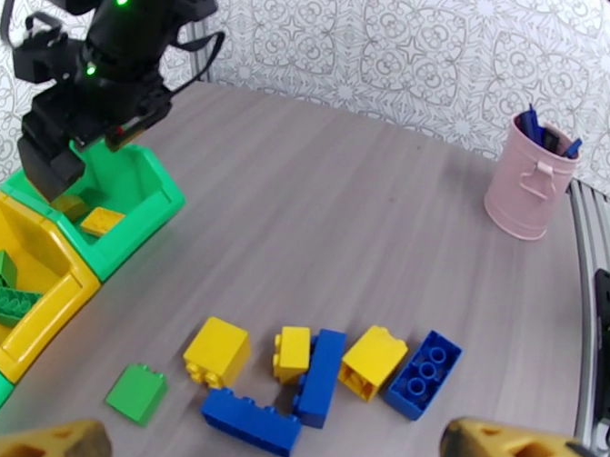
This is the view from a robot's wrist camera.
Operator: Does aligning the hand with the flat green brick at pixel column 135, row 392 involve moving right? Write 1 for yes and 0 for no.
Robot: 0
Operator: How far should I advance the hand so its fingertips are level with the flat green brick at pixel column 135, row 392 (centimeters)?
Robot: Around 12.5 centimeters forward.
Operator: Fingertips: closer than 10 centimeters to the yellow square brick at pixel column 216, row 351? Write 1 for yes and 0 for no.
Robot: 0
Operator: Where does the long blue brick at pixel column 251, row 422 sit, left or right, with respect to the gripper?
Robot: Left, that's it.
Operator: How far forward of the tool tip is the long blue brick at pixel column 251, row 422, along the tool axis (centimeters)?
Robot: 9.5 centimeters more.
